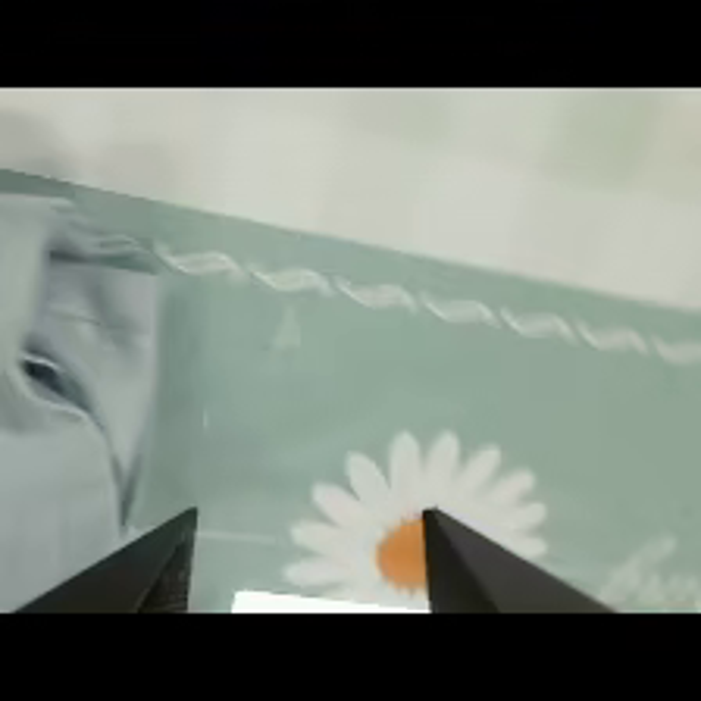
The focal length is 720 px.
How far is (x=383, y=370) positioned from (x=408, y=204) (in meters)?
0.066

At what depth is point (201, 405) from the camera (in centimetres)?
28.8

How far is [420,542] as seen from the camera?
322 millimetres

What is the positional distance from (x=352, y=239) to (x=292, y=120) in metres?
0.048

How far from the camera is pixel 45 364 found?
273 mm

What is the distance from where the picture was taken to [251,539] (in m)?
0.310

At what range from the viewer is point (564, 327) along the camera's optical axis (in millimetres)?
300

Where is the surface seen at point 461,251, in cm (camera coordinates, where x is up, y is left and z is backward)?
(5.5, -6.2, -28.3)

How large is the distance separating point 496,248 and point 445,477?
0.326 feet

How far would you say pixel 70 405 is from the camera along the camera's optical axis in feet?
0.918

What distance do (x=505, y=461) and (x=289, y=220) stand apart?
0.141 metres

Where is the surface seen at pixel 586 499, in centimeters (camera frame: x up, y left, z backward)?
(-4.9, -12.8, -32.7)

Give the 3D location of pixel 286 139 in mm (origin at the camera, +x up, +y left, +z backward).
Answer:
(92, 6, -260)

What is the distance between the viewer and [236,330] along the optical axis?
0.920ft

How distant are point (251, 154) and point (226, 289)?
5.0 centimetres

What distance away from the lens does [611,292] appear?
29.8cm

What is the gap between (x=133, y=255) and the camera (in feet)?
0.870

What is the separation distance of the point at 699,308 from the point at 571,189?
8.0 centimetres
